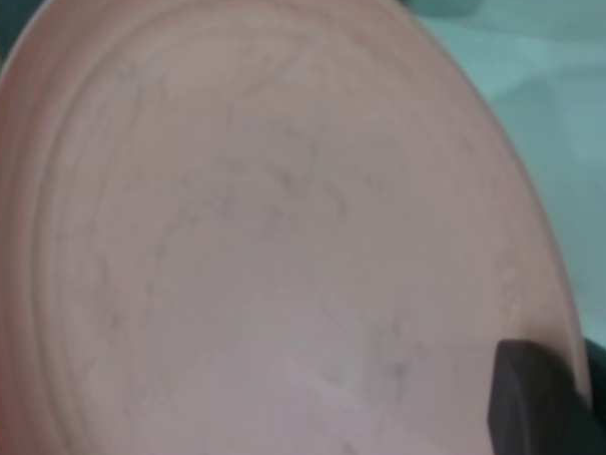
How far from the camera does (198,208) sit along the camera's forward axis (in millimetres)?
173

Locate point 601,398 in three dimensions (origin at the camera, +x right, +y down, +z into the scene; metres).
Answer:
(0.054, 0.031, 0.111)

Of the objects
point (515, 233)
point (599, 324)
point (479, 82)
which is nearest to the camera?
point (515, 233)

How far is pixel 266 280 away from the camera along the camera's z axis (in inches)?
6.39

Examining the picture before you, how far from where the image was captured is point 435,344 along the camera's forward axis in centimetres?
13.8

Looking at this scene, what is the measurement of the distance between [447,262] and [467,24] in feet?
0.654

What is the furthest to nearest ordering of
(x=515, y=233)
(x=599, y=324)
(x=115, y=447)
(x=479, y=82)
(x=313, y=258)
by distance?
(x=479, y=82), (x=599, y=324), (x=115, y=447), (x=313, y=258), (x=515, y=233)

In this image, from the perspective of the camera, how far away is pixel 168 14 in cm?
16.6

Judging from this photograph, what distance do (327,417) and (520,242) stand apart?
67 millimetres

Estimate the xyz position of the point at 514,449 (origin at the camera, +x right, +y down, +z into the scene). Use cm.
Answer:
(3.0, 3.2, 8.8)

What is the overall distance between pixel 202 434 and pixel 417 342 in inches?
2.96

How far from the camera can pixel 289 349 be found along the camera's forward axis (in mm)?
160

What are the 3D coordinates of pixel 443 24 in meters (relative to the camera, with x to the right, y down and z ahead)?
(0.070, -0.102, 0.310)

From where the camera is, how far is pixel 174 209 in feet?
0.582

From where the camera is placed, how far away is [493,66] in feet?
0.934

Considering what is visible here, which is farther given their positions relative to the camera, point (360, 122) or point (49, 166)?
point (49, 166)

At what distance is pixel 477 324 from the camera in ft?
0.434

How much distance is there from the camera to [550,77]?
10.30 inches

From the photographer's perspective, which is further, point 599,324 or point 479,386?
point 599,324

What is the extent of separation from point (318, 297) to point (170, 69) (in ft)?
0.249

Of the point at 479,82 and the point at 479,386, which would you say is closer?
the point at 479,386

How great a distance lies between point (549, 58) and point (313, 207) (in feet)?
0.540

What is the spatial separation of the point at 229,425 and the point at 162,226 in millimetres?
60
